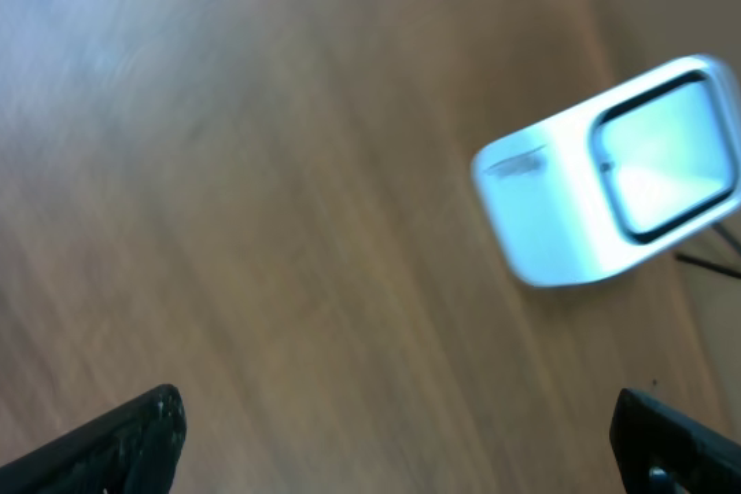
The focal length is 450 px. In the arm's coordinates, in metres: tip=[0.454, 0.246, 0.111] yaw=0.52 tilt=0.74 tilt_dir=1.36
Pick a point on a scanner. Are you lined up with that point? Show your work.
Scanner: pixel (608, 173)
Where the gripper would land if lowered straight down: (256, 346)
Error right in the image ≈ 0.154 m
Error up in the image ≈ 0.085 m
Image right, in the arm's axes = (cos(yaw), sin(yaw)) = (cos(0.52), sin(0.52)) = (0.868, 0.497)
Image up, in the arm's axes = (-sin(yaw), cos(yaw)) = (-0.497, 0.868)
Move = error right × image right + error up × image up = 0.154 × (0.868, 0.497) + 0.085 × (-0.497, 0.868) = (0.091, 0.150) m
Target = tip + move = (0.454, 0.246) + (0.091, 0.150) = (0.545, 0.396) m
Distance to move = √(0.091² + 0.150²) = 0.175 m
Lined up (within 0.02 m)? 0.175 ≥ 0.02, so no
